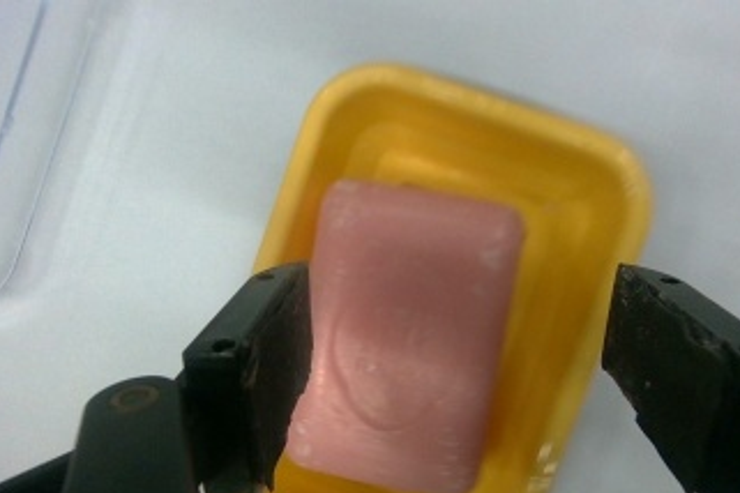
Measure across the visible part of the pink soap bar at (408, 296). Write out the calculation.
Real size: about 7.5 cm
Edge pixels: (373, 482), (428, 192)
Size in the image = sqrt((428 - 373)^2 + (482 - 192)^2) = 295 px
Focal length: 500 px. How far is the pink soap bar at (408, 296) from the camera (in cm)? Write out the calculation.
Depth = focal length * real size / size in the image = 500 * 7.5 / 295 = 12.7 cm
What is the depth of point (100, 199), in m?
0.173
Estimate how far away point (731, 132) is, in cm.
15.8
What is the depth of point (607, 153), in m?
0.126
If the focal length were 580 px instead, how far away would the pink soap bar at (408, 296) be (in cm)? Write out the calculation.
Depth = focal length * real size / size in the image = 580 * 7.5 / 295 = 14.7 cm
